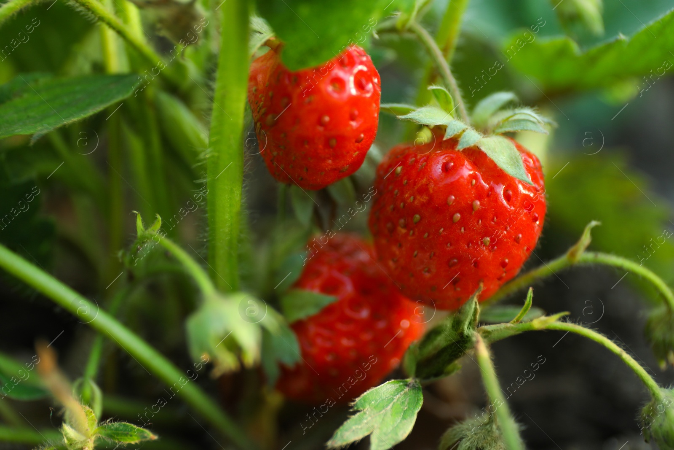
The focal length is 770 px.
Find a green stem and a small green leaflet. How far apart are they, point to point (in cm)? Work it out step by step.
Green stem: pixel (615, 350), depth: about 12.2 cm
Small green leaflet: pixel (278, 345), depth: about 14.8 cm
Offset across the image: about 5.6 cm
Depth offset = 14.8 - 12.2 = 2.6 cm
Total distance = sqrt(offset across the image^2 + depth offset^2) = sqrt(5.6^2 + 2.6^2) = 6.2 cm
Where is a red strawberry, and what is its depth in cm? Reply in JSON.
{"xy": [454, 220], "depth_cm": 12.8}
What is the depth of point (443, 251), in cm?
13.0
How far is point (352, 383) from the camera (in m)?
0.154
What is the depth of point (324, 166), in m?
0.125
